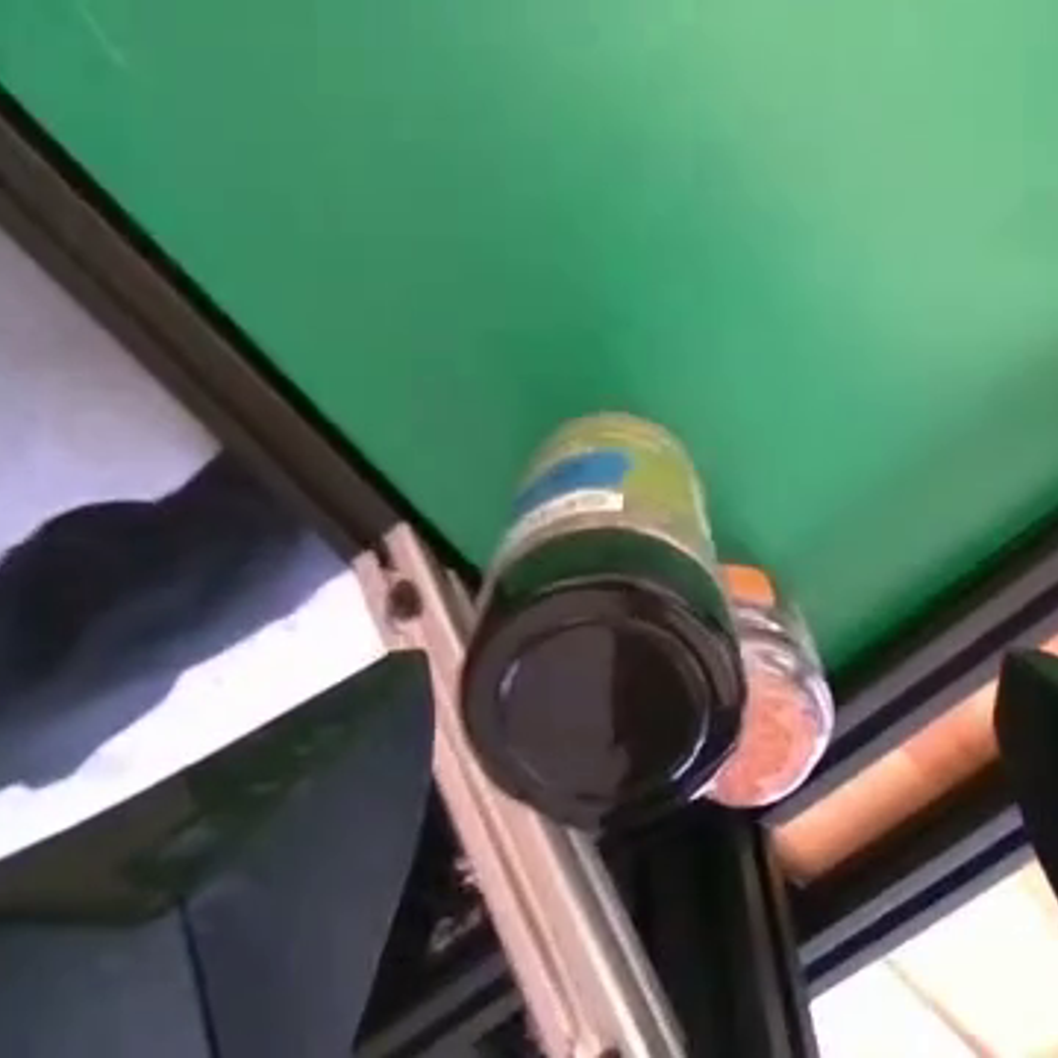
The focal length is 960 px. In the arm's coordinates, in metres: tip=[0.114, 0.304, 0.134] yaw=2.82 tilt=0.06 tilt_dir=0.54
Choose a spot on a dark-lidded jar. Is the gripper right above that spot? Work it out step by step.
Dark-lidded jar: at (601, 674)
Spot straight below the gripper: (707, 380)
Offset right in the image: about -0.018 m
Offset up in the image: about -0.019 m
Image right, in the arm's axes = (cos(yaw), sin(yaw)) = (cos(2.82), sin(2.82)) = (-0.949, 0.316)
Image up, in the arm's axes = (-sin(yaw), cos(yaw)) = (-0.316, -0.949)
Move = offset right * image right + offset up * image up = -0.018 * (-0.949, 0.316) + (-0.019) * (-0.316, -0.949) = (0.023, 0.012) m
Goal = tip + move = (0.114, 0.304) + (0.023, 0.012) = (0.137, 0.316) m
Distance to move = sqrt(0.023^2 + 0.012^2) = 0.026 m
Lined up (within 0.02 m)? 0.026 >= 0.02, so no
